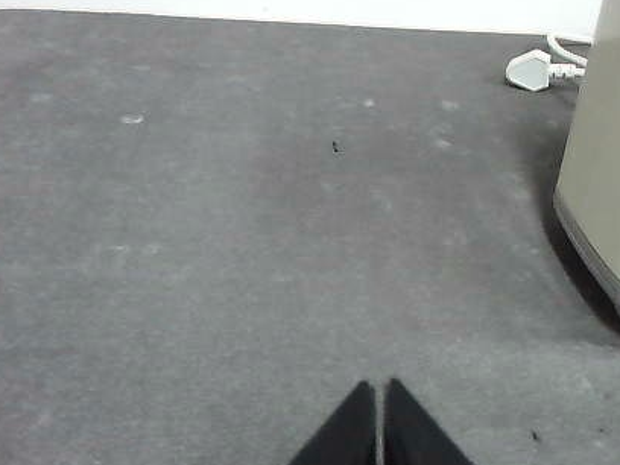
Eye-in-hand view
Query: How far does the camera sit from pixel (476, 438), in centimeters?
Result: 26.7 cm.
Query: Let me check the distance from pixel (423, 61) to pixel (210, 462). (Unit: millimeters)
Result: 470 mm.
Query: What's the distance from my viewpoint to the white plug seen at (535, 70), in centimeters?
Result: 57.4 cm.
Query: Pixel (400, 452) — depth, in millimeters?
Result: 93 mm.
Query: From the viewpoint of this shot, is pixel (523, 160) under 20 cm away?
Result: No.
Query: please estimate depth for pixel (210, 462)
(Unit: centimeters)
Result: 25.8 cm.
